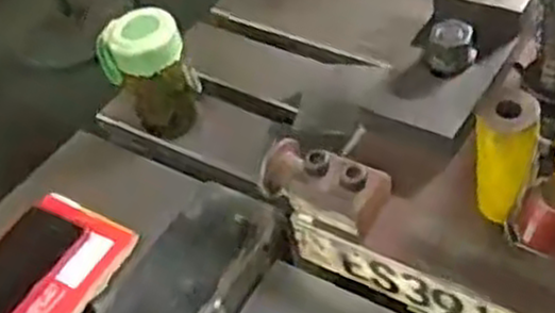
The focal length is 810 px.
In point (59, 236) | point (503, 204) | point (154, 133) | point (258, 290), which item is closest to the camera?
point (503, 204)

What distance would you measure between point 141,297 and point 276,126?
33.5 cm

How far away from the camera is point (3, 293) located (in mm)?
792

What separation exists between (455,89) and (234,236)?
20.2 cm

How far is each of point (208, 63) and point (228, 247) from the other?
11.96 inches

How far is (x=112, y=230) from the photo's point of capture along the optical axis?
2.558 ft

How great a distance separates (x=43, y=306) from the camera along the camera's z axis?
75.0 cm

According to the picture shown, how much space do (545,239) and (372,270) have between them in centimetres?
12.8

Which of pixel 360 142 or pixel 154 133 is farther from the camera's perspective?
pixel 154 133

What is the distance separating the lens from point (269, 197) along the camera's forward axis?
603 mm

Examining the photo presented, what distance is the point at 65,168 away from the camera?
904 millimetres

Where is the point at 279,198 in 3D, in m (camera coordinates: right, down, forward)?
(0.002, 0.031, 0.604)

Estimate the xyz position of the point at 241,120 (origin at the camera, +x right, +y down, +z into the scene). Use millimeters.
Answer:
(-38, -39, 879)

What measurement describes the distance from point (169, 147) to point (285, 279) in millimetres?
332

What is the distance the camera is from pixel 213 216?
0.611 metres

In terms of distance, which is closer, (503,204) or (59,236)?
(503,204)

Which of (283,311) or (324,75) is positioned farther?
(324,75)

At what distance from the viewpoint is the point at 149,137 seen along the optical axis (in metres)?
0.897

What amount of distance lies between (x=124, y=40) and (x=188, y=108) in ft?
0.373

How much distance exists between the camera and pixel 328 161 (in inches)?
22.49

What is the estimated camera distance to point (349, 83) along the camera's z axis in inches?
33.82

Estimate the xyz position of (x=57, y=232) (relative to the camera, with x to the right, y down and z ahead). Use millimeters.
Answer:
(-208, 72, 806)

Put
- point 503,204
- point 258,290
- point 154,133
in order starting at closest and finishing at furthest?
point 503,204 → point 258,290 → point 154,133
